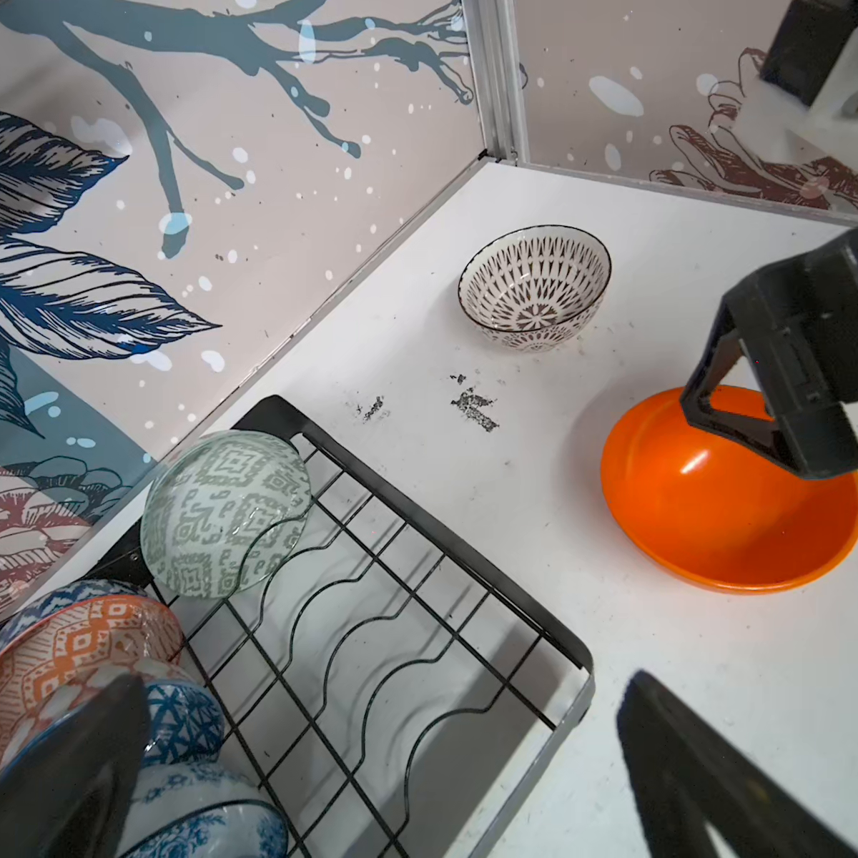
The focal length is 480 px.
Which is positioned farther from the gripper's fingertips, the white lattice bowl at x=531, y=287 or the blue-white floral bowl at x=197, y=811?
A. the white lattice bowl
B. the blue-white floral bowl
A.
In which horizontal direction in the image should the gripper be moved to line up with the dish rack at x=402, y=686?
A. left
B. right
B.
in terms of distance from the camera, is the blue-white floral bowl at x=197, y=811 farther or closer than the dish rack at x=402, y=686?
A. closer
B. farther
A.
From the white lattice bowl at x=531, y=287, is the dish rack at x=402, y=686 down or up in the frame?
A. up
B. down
B.
